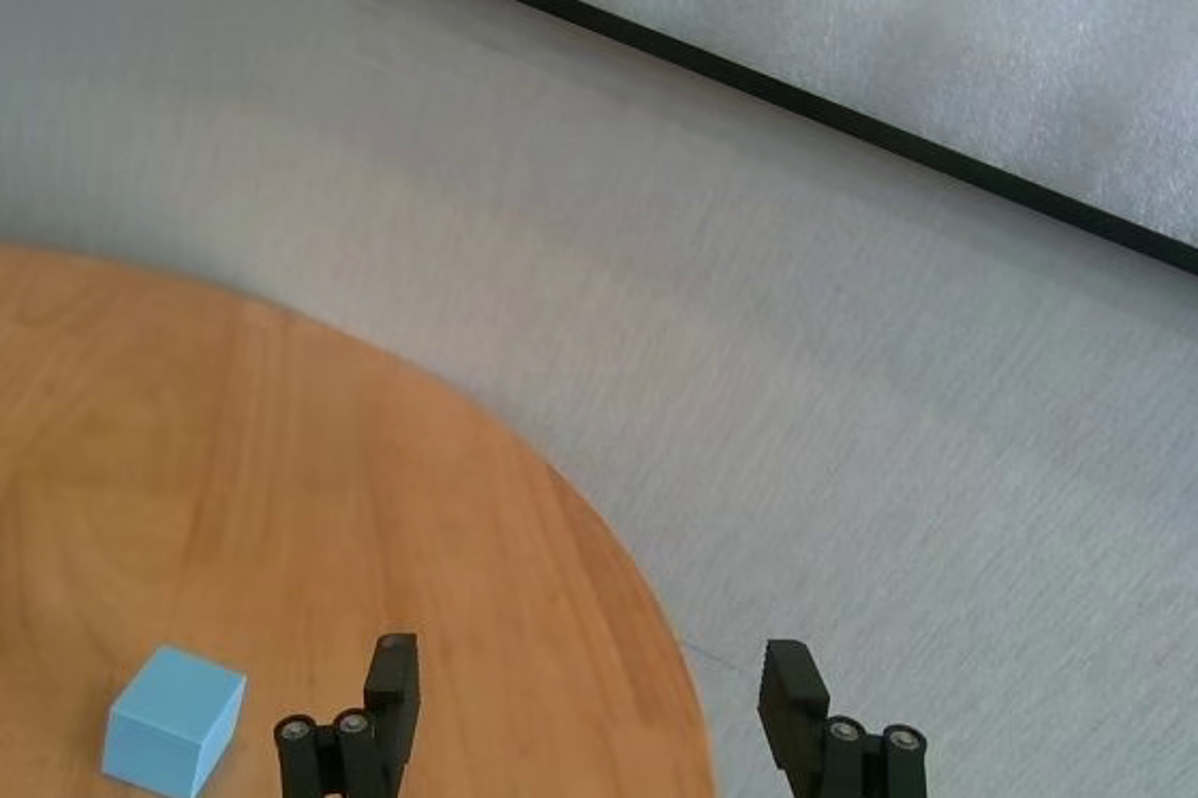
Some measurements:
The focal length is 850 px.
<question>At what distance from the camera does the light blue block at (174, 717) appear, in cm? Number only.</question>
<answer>25.4</answer>
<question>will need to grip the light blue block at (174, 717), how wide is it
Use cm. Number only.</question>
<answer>3.6</answer>
